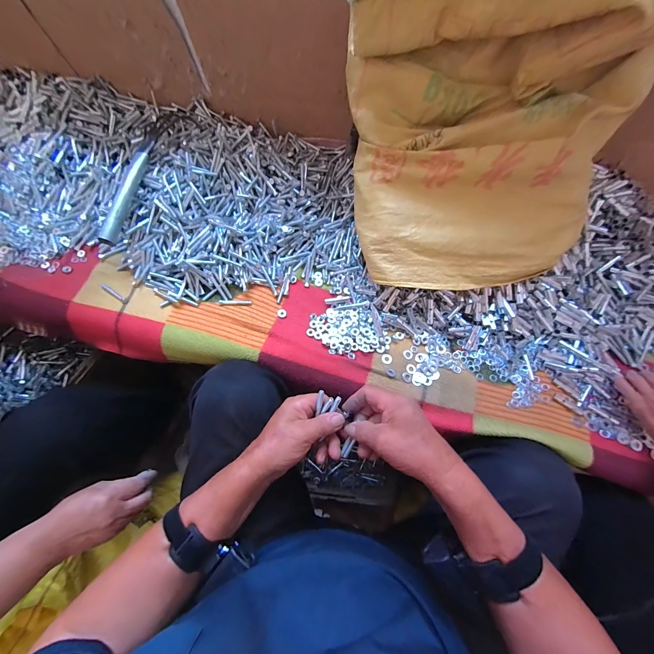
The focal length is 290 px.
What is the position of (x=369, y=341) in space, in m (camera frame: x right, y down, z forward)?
(0.073, 0.026, 0.487)

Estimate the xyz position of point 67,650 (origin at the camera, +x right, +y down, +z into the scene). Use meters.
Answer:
(-0.240, 0.299, 0.264)

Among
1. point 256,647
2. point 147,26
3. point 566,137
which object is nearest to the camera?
point 256,647

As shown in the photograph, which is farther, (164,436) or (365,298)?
(164,436)

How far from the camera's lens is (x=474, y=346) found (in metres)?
0.49

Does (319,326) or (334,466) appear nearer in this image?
(319,326)

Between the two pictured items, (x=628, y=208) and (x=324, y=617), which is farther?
(x=628, y=208)

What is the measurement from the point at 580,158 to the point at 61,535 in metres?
0.85

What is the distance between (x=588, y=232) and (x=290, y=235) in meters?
0.52

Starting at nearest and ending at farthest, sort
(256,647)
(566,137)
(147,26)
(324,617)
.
(256,647)
(324,617)
(566,137)
(147,26)

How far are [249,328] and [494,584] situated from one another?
17.52 inches

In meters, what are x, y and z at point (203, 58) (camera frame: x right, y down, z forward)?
(-0.217, -0.472, 0.502)

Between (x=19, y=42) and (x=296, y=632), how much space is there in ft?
3.81

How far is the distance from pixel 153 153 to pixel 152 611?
0.69 metres

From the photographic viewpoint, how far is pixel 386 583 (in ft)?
1.02

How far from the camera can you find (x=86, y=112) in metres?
0.58

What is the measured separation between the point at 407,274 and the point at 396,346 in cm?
12.6

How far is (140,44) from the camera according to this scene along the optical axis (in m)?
0.51

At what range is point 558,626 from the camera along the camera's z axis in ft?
0.81

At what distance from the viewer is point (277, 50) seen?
470 millimetres

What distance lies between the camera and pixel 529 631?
253mm

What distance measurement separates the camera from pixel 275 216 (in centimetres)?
53.4

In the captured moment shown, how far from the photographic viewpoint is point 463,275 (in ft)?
1.49
